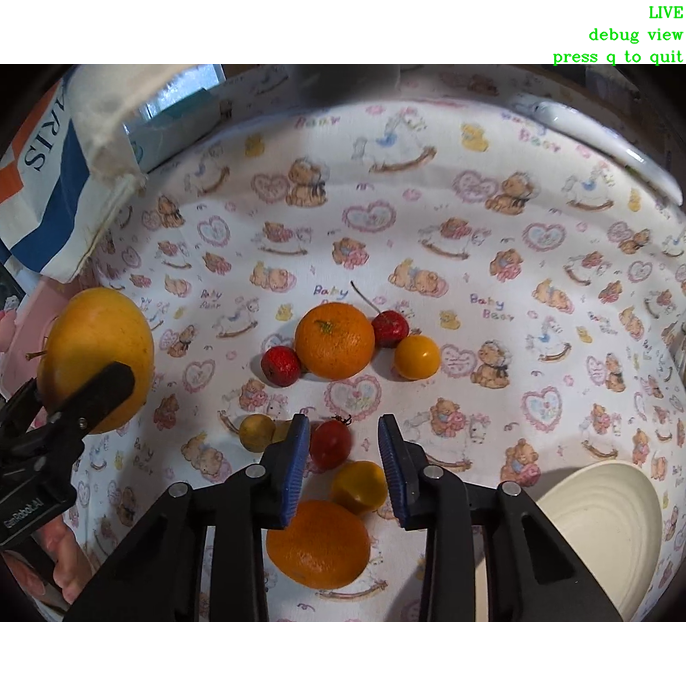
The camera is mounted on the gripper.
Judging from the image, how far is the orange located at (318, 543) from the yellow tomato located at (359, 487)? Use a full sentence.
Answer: Taking depth into account, the orange located at (318, 543) and the yellow tomato located at (359, 487) are 3.8 centimetres apart.
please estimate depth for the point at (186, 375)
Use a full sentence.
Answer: From the lens, the point at (186, 375) is about 20.0 centimetres away.
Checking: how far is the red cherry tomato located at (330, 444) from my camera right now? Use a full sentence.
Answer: From the lens, the red cherry tomato located at (330, 444) is about 13.6 centimetres away.
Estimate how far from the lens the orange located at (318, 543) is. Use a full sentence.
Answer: The camera sees the orange located at (318, 543) at a depth of 8.7 centimetres.
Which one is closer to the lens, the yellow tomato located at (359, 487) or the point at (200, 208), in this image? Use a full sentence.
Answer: Of the yellow tomato located at (359, 487) and the point at (200, 208), the lower depth value goes to the yellow tomato located at (359, 487).
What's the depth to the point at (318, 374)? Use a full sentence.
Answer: As far as I can tell, the point at (318, 374) is 16.3 centimetres from the camera.
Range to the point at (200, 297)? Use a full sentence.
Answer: Relative to the camera, the point at (200, 297) sits at a depth of 25.2 centimetres.
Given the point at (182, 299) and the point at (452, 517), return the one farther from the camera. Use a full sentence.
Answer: Between the point at (182, 299) and the point at (452, 517), the one lying at greater depth is the point at (182, 299).
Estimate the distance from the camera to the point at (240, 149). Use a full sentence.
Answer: From where the picture was taken, the point at (240, 149) is about 12.6 centimetres away.
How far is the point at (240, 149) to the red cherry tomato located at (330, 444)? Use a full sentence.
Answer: The estimated distance from the red cherry tomato located at (330, 444) to the point at (240, 149) is 19.4 centimetres.
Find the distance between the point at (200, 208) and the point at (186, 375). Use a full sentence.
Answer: Measured in 3D, the distance from the point at (200, 208) to the point at (186, 375) is 14.2 centimetres.
